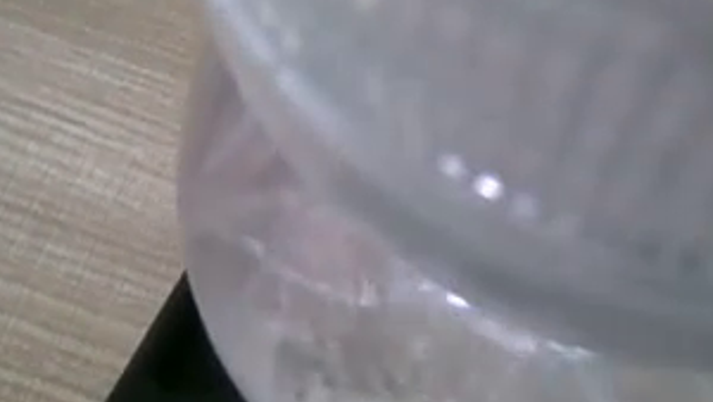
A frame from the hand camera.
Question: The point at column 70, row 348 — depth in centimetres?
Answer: 20.5 centimetres.

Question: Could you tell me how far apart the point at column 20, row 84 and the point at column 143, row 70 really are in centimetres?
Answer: 3.6 centimetres.

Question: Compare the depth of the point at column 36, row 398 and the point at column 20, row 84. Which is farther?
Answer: The point at column 20, row 84.

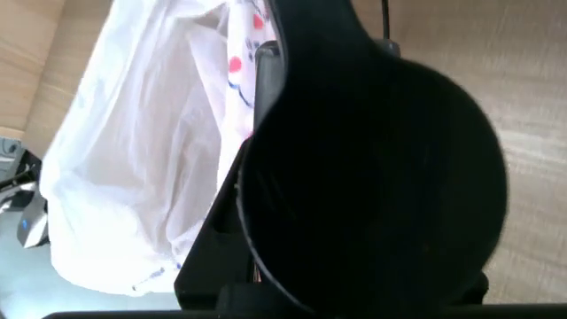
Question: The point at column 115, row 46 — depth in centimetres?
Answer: 27.3 centimetres.

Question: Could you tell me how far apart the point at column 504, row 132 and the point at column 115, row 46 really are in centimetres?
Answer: 32.5 centimetres.

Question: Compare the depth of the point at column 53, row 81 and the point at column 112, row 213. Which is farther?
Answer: The point at column 53, row 81.

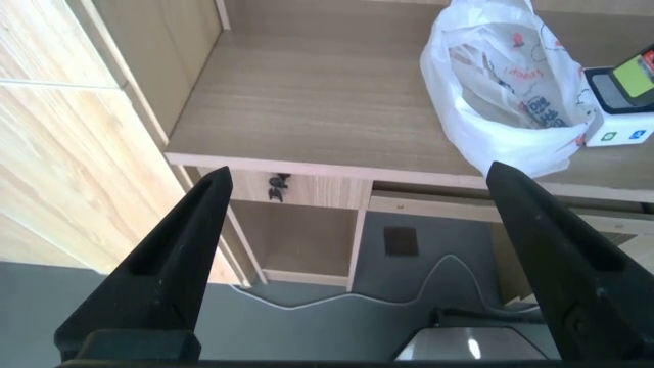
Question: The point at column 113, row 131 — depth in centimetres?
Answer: 48.8 centimetres.

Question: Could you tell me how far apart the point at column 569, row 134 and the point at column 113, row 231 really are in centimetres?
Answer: 86.8 centimetres.

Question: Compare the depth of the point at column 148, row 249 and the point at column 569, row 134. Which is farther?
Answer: The point at column 569, row 134.

